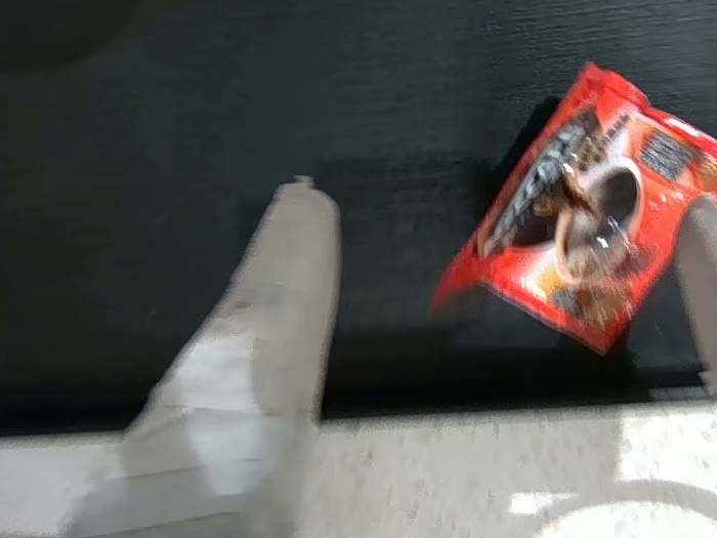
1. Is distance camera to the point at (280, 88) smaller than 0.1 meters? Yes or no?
no
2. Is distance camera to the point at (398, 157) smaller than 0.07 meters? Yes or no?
no
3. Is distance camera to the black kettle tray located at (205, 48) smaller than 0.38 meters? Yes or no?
yes
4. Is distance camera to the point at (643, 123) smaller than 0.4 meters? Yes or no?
yes
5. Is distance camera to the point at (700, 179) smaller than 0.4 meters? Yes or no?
yes
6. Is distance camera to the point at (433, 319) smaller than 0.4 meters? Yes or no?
yes
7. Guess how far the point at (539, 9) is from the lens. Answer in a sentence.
Its depth is about 0.148 meters.
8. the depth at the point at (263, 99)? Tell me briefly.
Roughly 0.174 meters from the viewpoint.
